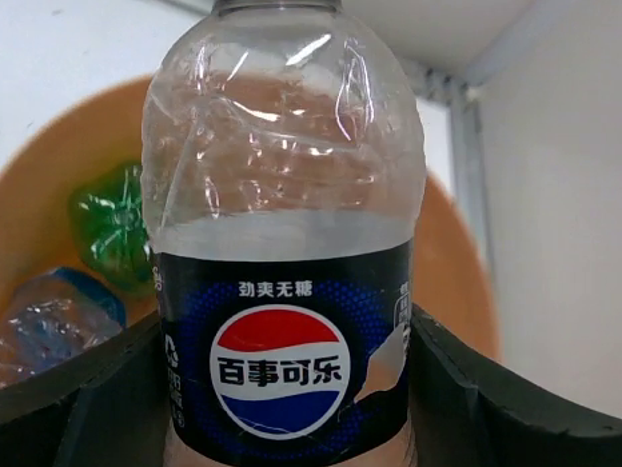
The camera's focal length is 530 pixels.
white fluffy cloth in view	No
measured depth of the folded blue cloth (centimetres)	Not in the image
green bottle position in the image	(115, 224)
